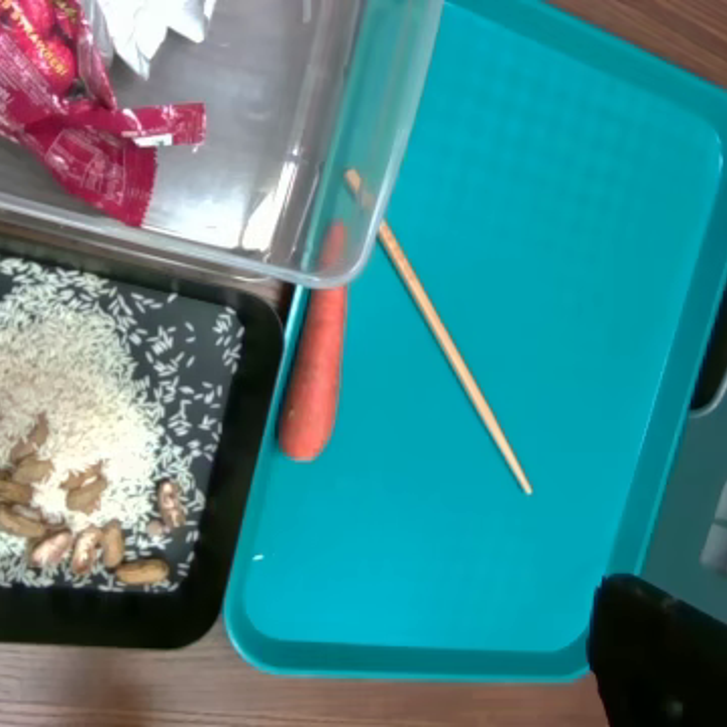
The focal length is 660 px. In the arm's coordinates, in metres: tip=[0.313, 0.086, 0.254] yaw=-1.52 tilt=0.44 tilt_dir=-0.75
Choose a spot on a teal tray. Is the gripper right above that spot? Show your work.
Teal tray: pixel (421, 574)
Spot straight below the gripper: (118, 358)
Error right in the image ≈ 0.184 m
Error up in the image ≈ -0.148 m
Image right, in the arm's axes = (cos(yaw), sin(yaw)) = (cos(-1.52), sin(-1.52)) = (0.051, -0.999)
Image up, in the arm's axes = (-sin(yaw), cos(yaw)) = (0.999, 0.051)
Move = error right · image right + error up · image up = 0.184 · (0.051, -0.999) + (-0.148) · (0.999, 0.051) = (-0.138, -0.191) m
New position = tip + move = (0.313, 0.086) + (-0.138, -0.191) = (0.175, -0.105) m
Distance to move = √((-0.138)² + (-0.191)²) = 0.236 m
Lined up (within 0.02 m)? 0.236 ≥ 0.02, so no
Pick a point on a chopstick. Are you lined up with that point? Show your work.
Chopstick: pixel (352, 174)
Spot straight below the gripper: (118, 358)
Error right in the image ≈ 0.104 m
Error up in the image ≈ 0.089 m
Image right, in the arm's axes = (cos(yaw), sin(yaw)) = (cos(-1.52), sin(-1.52)) = (0.051, -0.999)
Image up, in the arm's axes = (-sin(yaw), cos(yaw)) = (0.999, 0.051)
Move = error right · image right + error up · image up = 0.104 · (0.051, -0.999) + 0.089 · (0.999, 0.051) = (0.094, -0.099) m
New position = tip + move = (0.313, 0.086) + (0.094, -0.099) = (0.407, -0.013) m
Distance to move = √(0.094² + (-0.099)²) = 0.137 m
Lined up (within 0.02 m)? 0.137 ≥ 0.02, so no
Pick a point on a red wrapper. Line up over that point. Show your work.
Red wrapper: pixel (11, 51)
Spot straight below the gripper: (118, 358)
Error right in the image ≈ -0.043 m
Error up in the image ≈ 0.133 m
Image right, in the arm's axes = (cos(yaw), sin(yaw)) = (cos(-1.52), sin(-1.52)) = (0.051, -0.999)
Image up, in the arm's axes = (-sin(yaw), cos(yaw)) = (0.999, 0.051)
Move = error right · image right + error up · image up = -0.043 · (0.051, -0.999) + 0.133 · (0.999, 0.051) = (0.131, 0.050) m
New position = tip + move = (0.313, 0.086) + (0.131, 0.050) = (0.444, 0.136) m
Distance to move = √(0.131² + 0.050²) = 0.140 m
Lined up before the move (within 0.02 m)? 0.140 ≥ 0.02, so no
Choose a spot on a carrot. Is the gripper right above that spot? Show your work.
Carrot: pixel (307, 421)
Spot straight below the gripper: (118, 358)
Error right in the image ≈ 0.095 m
Error up in the image ≈ -0.035 m
Image right, in the arm's axes = (cos(yaw), sin(yaw)) = (cos(-1.52), sin(-1.52)) = (0.051, -0.999)
Image up, in the arm's axes = (-sin(yaw), cos(yaw)) = (0.999, 0.051)
Move = error right · image right + error up · image up = 0.095 · (0.051, -0.999) + (-0.035) · (0.999, 0.051) = (-0.030, -0.097) m
New position = tip + move = (0.313, 0.086) + (-0.030, -0.097) = (0.283, -0.011) m
Distance to move = √((-0.030)² + (-0.097)²) = 0.102 m
Lined up (within 0.02 m)? 0.102 ≥ 0.02, so no
